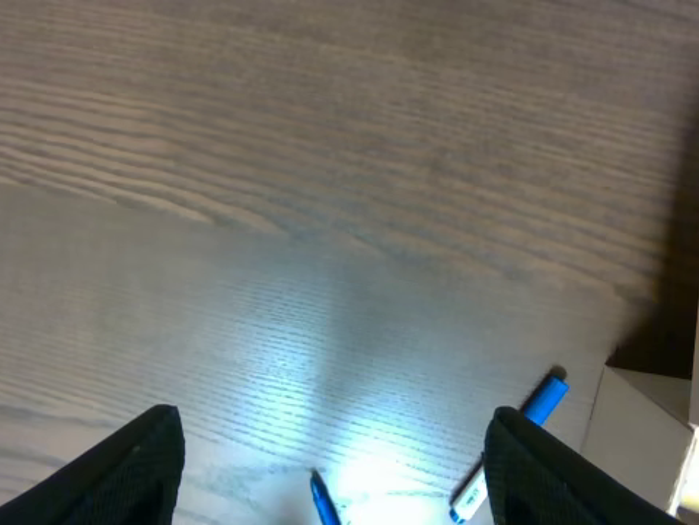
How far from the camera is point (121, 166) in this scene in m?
0.35

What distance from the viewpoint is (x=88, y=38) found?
34.1 centimetres

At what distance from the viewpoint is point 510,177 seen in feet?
1.12

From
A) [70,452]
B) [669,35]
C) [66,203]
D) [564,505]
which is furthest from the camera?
[70,452]

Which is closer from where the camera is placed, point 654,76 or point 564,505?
point 564,505

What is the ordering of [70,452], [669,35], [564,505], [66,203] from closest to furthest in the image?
[564,505], [669,35], [66,203], [70,452]

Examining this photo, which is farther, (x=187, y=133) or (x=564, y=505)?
(x=187, y=133)

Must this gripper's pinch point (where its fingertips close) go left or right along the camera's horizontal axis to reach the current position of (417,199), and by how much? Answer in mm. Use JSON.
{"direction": "right", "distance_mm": 54}

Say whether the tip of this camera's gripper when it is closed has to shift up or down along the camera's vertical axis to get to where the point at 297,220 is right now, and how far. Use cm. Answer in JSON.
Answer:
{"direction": "up", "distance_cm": 6.5}

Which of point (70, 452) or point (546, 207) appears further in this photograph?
point (70, 452)

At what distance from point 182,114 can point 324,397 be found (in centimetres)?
24.3

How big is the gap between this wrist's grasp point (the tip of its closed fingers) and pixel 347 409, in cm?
29.4

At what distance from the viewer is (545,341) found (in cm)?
36.0

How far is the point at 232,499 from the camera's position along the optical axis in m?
0.40

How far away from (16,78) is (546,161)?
0.40 metres

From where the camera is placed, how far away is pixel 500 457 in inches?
3.48

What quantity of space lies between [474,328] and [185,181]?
0.24 m

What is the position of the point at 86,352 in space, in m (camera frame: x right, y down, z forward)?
(-0.218, 0.074, 0.381)

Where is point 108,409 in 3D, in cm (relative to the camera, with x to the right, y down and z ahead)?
(-20.3, 12.3, 38.8)

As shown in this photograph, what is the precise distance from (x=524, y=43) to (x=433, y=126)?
82 mm

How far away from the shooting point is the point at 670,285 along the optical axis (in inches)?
13.73

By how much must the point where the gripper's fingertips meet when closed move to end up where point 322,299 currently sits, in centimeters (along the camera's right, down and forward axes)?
(-1.6, -0.5, 26.9)

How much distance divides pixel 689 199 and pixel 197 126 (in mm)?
356

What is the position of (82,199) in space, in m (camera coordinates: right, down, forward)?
(-0.210, -0.050, 0.361)

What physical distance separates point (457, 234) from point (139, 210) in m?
0.24

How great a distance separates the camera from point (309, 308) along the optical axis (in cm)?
36.5

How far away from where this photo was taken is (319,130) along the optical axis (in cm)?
34.4
